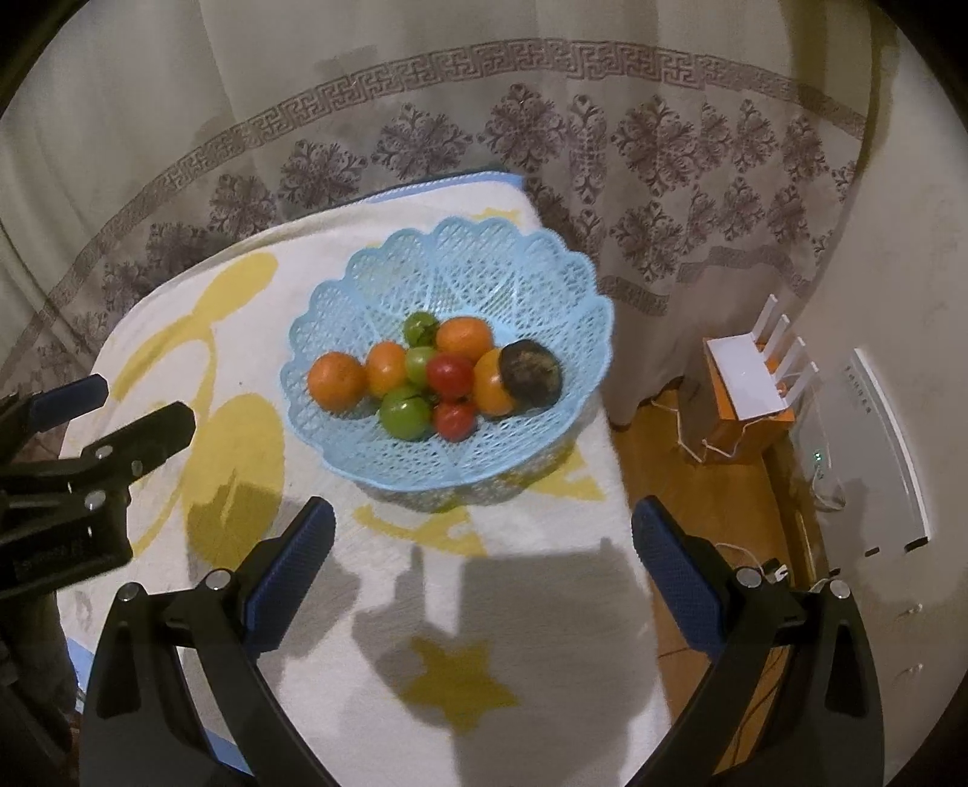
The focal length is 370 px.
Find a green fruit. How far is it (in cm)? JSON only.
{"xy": [418, 356], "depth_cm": 23.1}
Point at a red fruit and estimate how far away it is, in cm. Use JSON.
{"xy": [448, 373], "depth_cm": 21.2}
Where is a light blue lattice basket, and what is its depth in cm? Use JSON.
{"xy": [532, 288], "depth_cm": 26.8}
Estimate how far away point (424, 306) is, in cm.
29.5
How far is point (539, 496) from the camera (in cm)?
20.8
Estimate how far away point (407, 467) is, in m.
0.208
